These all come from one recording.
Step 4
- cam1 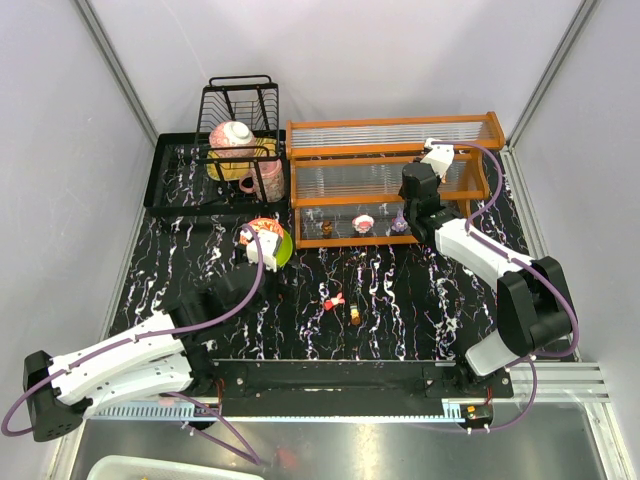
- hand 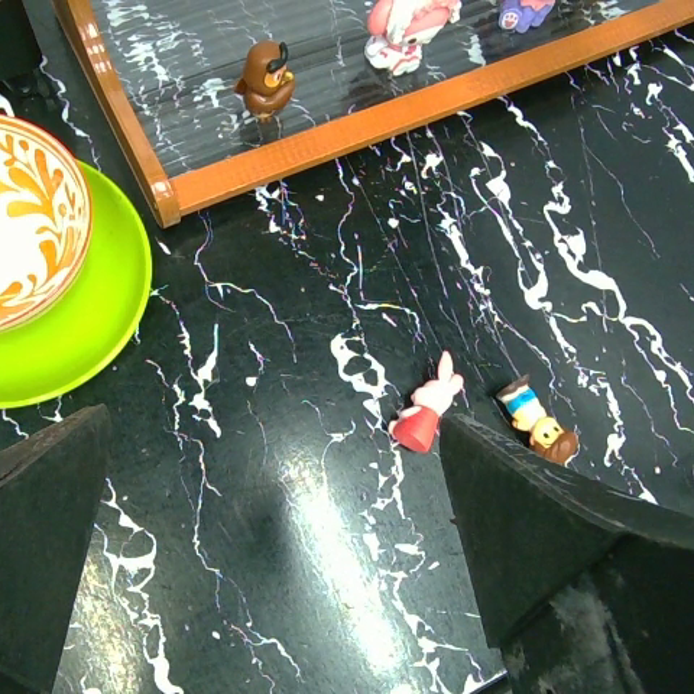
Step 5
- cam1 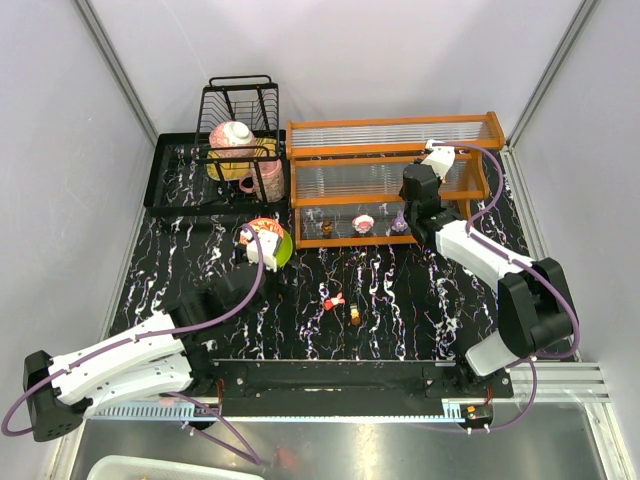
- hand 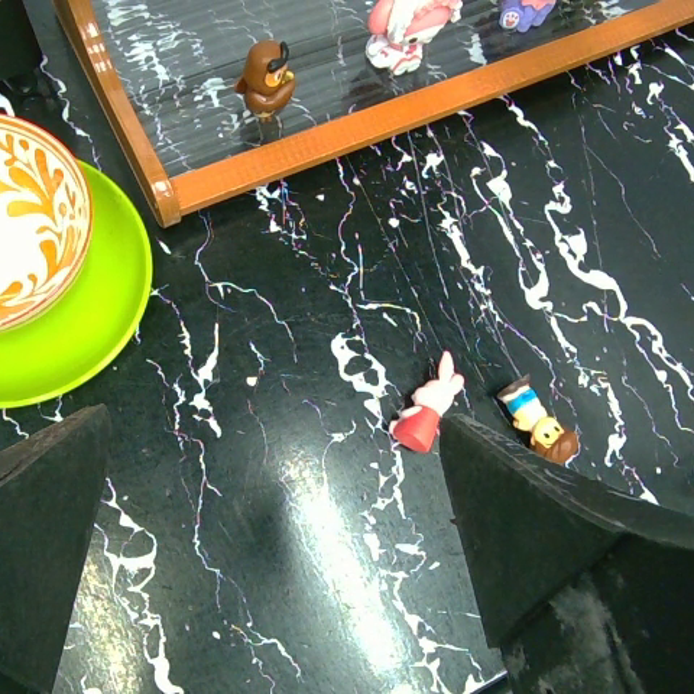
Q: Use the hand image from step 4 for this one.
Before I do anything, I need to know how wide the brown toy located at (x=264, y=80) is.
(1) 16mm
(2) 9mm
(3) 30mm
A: (3) 30mm
